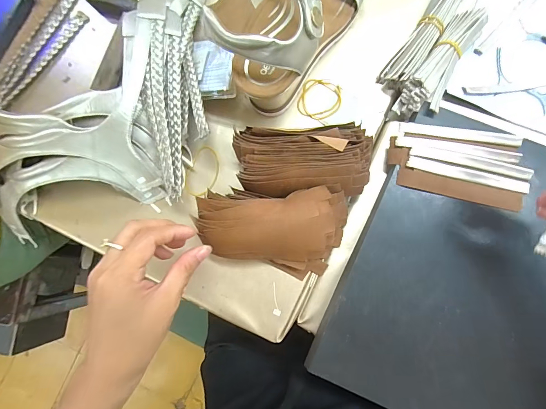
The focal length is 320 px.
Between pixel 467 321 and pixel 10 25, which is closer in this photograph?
pixel 467 321

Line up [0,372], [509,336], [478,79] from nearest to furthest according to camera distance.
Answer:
[509,336] < [478,79] < [0,372]

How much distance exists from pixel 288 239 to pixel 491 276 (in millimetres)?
207

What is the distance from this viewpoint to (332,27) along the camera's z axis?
34.0 cm

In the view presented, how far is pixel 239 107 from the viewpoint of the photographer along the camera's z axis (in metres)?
0.370

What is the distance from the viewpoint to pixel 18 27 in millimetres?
404

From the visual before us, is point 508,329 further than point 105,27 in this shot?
No

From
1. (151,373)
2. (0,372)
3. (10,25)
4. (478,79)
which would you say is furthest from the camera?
(0,372)

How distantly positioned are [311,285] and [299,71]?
0.218 m

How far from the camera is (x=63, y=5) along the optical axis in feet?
1.348

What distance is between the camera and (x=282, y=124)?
359 millimetres

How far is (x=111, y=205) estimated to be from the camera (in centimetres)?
38.4

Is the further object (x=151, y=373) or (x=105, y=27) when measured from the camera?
(x=151, y=373)

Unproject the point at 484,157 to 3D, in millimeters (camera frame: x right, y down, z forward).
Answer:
(216, -48, 303)

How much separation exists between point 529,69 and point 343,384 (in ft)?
1.275

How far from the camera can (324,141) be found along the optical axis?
306 millimetres

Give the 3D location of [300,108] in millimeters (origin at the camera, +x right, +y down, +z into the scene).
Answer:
(33, -109, 358)

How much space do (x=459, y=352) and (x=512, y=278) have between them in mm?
90

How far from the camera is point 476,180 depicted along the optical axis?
301 millimetres

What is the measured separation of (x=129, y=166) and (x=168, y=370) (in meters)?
0.989

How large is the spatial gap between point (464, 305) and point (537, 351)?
0.081 m

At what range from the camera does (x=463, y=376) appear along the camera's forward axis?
0.291 metres

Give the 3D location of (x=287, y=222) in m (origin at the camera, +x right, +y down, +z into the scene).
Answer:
(0.015, 0.017, 0.298)
